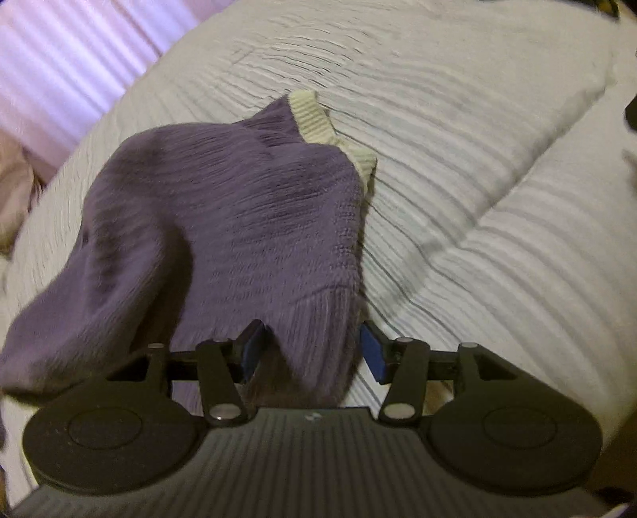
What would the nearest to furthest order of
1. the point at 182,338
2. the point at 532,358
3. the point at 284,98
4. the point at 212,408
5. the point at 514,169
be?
the point at 212,408
the point at 532,358
the point at 514,169
the point at 182,338
the point at 284,98

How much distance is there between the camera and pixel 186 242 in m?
0.21

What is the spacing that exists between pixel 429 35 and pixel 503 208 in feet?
0.90

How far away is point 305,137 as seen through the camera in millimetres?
246

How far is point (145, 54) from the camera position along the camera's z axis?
118.5cm

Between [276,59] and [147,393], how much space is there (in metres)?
0.48

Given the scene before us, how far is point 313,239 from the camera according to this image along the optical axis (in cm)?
17.8

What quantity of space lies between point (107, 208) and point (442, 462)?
0.24 meters

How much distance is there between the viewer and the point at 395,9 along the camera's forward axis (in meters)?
0.34

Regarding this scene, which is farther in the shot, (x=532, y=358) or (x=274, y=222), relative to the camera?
(x=274, y=222)

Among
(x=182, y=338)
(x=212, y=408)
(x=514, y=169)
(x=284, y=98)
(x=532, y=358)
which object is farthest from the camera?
(x=284, y=98)

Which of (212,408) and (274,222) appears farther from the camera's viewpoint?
(274,222)

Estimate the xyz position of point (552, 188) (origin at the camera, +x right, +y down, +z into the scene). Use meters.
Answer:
(0.144, -0.040, 0.131)

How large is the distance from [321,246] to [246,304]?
5.7cm

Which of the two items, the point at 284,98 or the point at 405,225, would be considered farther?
the point at 284,98

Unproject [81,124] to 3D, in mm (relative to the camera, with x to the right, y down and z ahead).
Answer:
(-1343, -759, 1200)

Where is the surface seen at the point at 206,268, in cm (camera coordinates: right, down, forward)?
(-7.5, 0.9, 19.7)

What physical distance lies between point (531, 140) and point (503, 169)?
0.04 meters

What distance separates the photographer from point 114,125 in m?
0.70

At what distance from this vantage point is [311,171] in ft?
0.65

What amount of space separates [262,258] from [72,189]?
810mm

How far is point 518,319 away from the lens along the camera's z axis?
0.12 meters

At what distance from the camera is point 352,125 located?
23.4 cm
